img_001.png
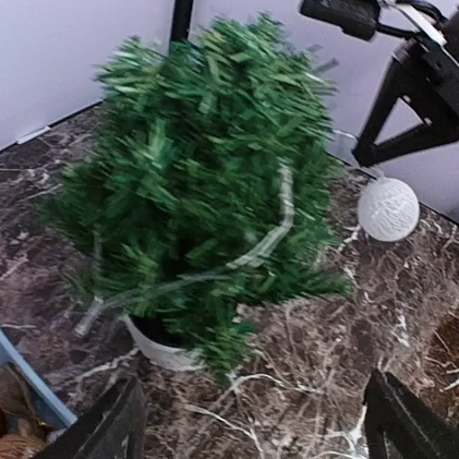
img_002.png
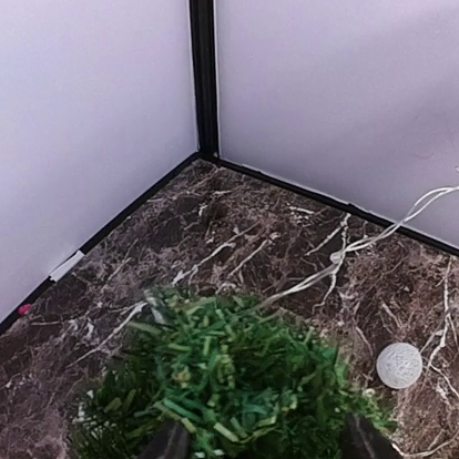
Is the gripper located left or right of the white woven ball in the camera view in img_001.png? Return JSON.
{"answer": "left"}

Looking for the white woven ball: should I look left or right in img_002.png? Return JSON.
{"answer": "right"}

